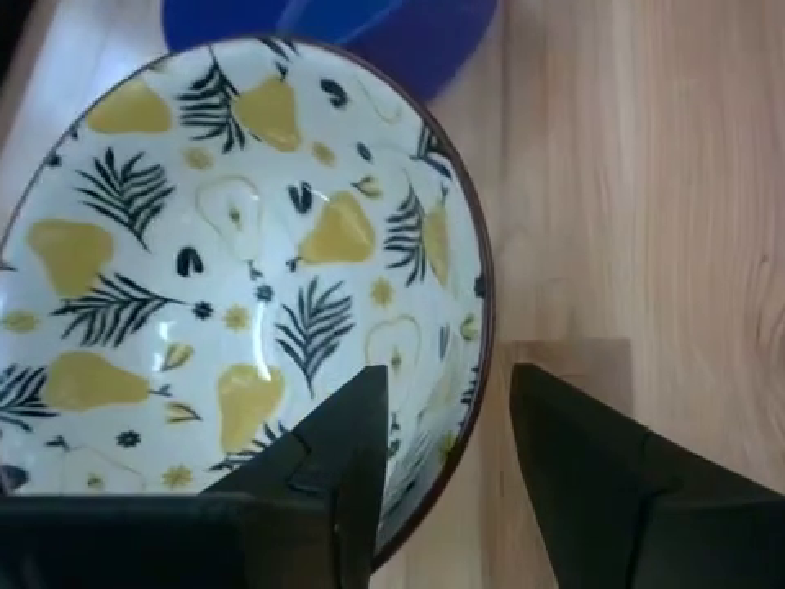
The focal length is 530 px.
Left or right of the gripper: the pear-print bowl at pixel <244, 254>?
Left, judging by the image.
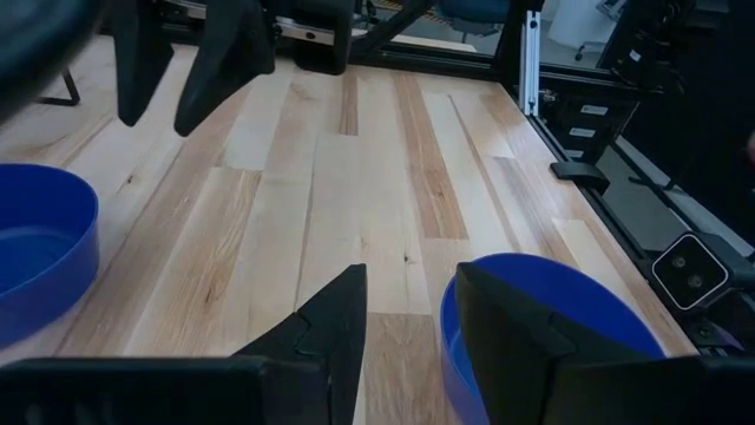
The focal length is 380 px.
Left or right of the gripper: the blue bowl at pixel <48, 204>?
Left, judging by the image.
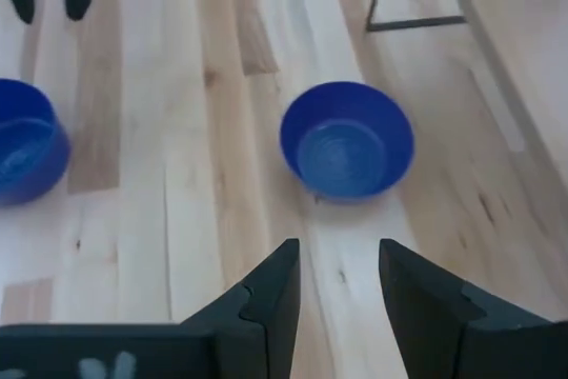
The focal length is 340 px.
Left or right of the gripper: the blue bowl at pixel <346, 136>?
Right, judging by the image.
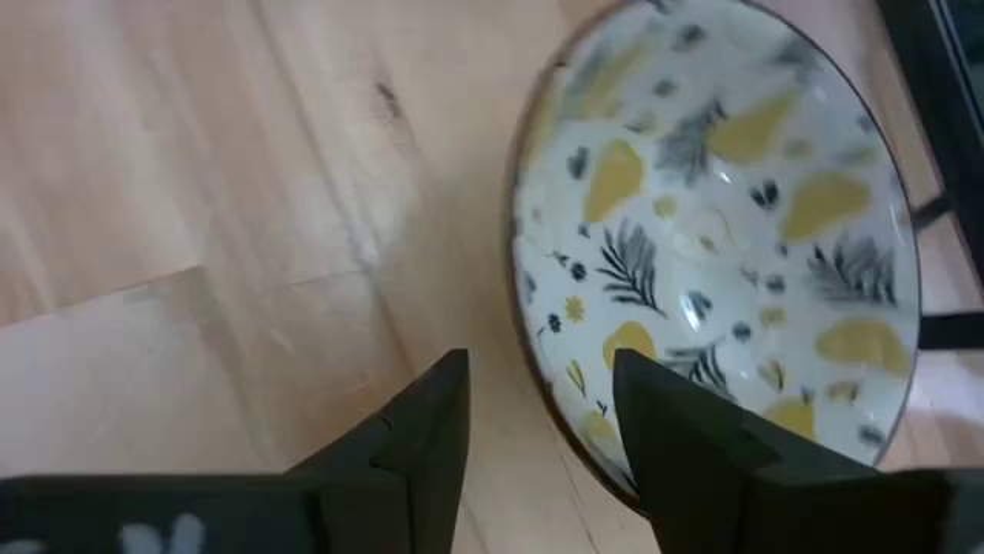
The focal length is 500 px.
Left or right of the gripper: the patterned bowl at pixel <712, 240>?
Right, judging by the image.
